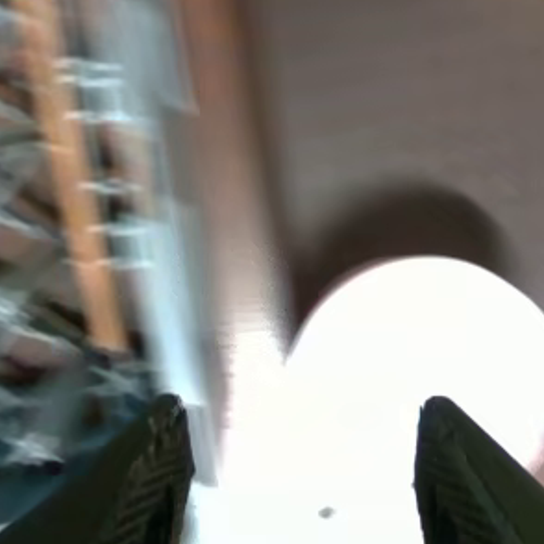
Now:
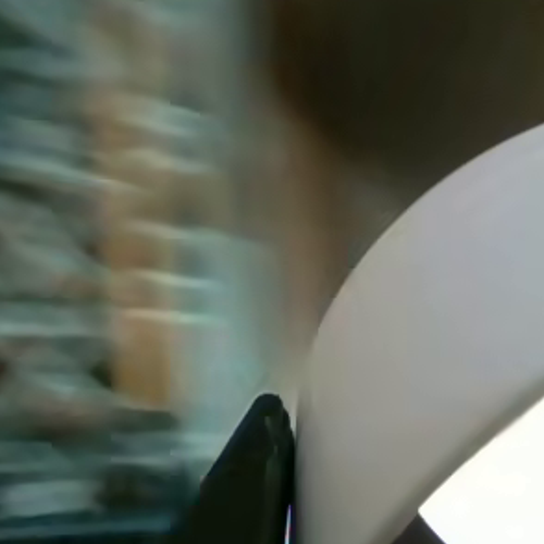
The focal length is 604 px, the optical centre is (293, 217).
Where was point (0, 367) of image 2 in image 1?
out of view
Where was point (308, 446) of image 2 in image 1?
on the gripper
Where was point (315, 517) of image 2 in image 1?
on the gripper
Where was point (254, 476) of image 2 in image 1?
on the gripper
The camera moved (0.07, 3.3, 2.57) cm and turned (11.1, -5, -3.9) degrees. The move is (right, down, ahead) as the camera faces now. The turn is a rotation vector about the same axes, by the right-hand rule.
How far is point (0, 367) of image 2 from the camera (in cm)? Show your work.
Match in image 1: out of view, so can't triangulate
Depth ~ 24.8 cm
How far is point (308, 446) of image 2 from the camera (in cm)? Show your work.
Match in image 1: it moves with the camera, so can't triangulate
Depth ~ 7.6 cm
